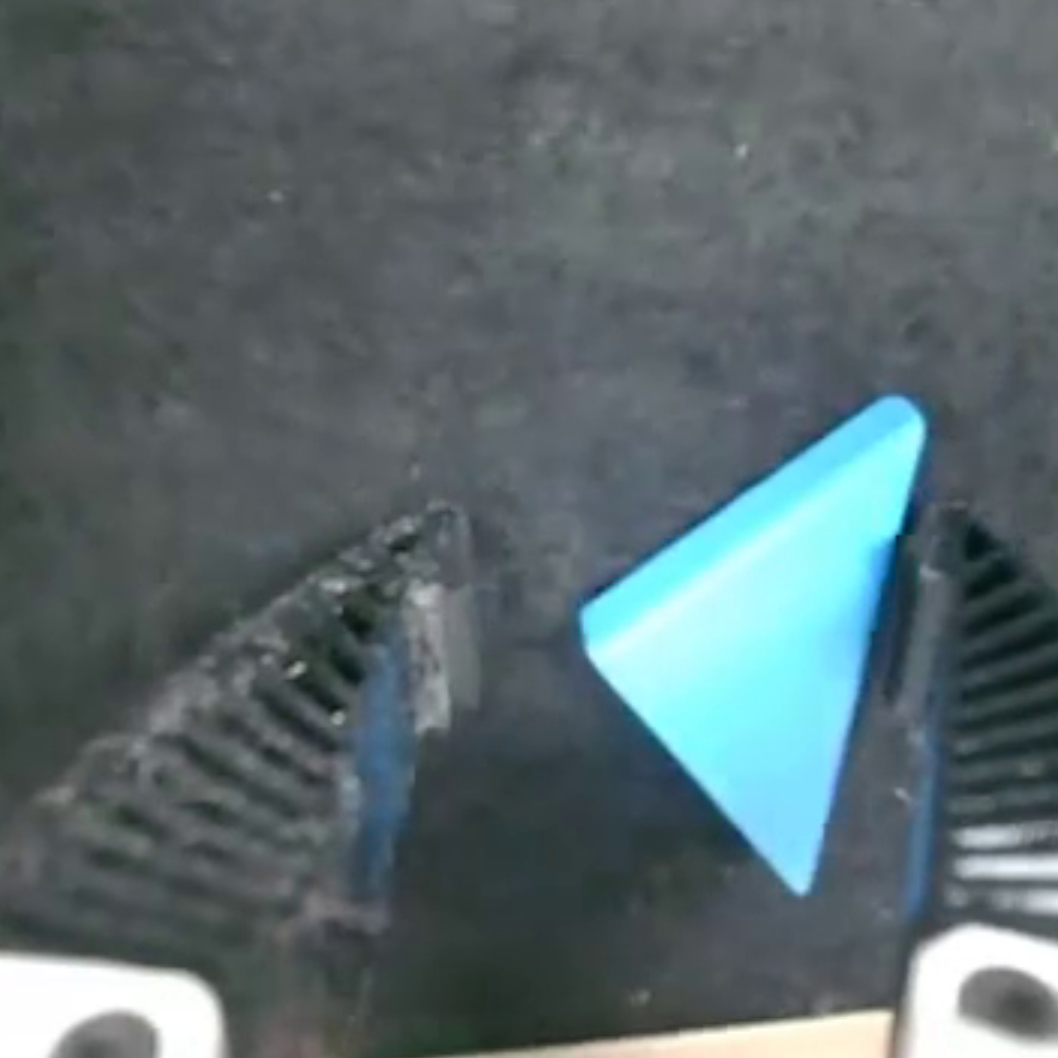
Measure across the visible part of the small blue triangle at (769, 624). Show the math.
Physical size ≈ 2.5 cm
Opposite edges: (612, 583), (868, 650)
Size in the image = √((868 - 612)² + (650 - 583)²) = 265 px
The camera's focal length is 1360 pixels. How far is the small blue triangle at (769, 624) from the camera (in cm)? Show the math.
Distance = focal length · physical size / size in the image = 1360 · 2.5 / 265 = 12.8 cm
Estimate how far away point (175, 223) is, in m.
0.109
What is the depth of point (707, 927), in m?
0.140
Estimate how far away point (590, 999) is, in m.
0.141
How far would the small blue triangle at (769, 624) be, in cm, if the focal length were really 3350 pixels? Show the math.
Distance = focal length · physical size / size in the image = 3350 · 2.5 / 265 = 31.6 cm
